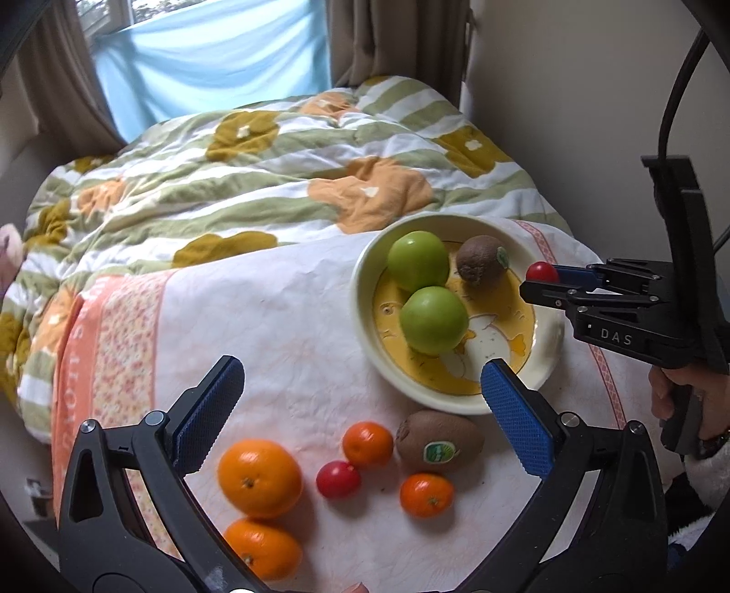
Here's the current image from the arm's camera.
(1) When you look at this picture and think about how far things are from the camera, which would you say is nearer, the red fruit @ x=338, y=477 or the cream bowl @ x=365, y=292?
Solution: red fruit
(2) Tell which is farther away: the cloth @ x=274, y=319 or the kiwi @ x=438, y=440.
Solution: cloth
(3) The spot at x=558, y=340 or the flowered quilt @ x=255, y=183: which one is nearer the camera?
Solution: spot at x=558, y=340
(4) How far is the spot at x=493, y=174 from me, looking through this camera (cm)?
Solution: 62.9
